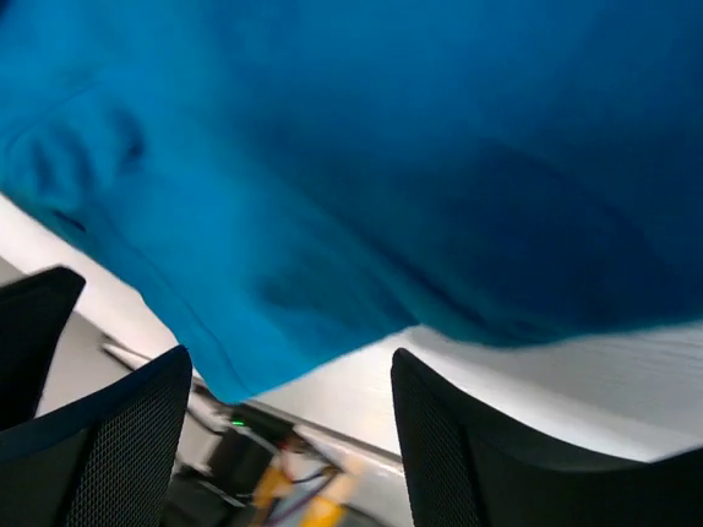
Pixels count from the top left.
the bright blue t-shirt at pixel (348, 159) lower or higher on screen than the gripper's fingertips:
Higher
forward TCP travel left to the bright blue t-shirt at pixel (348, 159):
5 mm
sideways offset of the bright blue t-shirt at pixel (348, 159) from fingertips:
Right 14 mm
